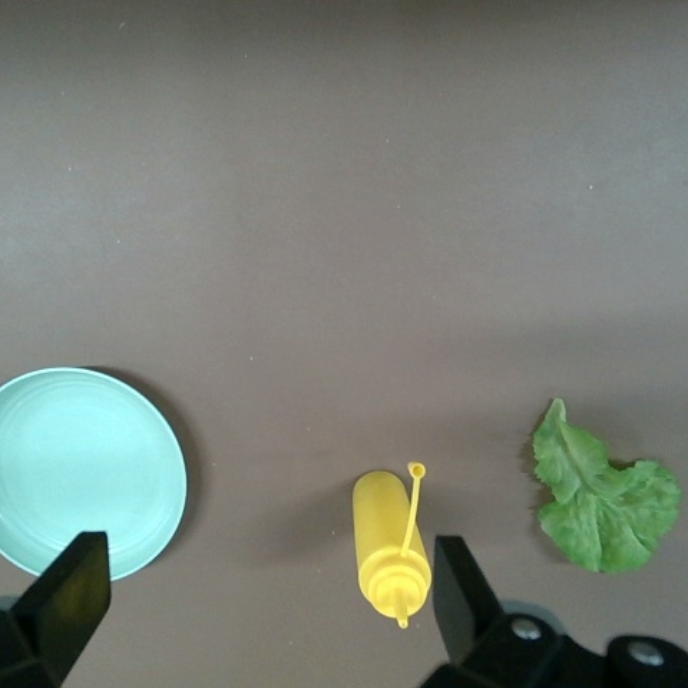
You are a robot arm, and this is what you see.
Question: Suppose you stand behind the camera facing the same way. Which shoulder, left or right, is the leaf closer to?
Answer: Right.

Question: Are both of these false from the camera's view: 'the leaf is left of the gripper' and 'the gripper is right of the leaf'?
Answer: Yes.

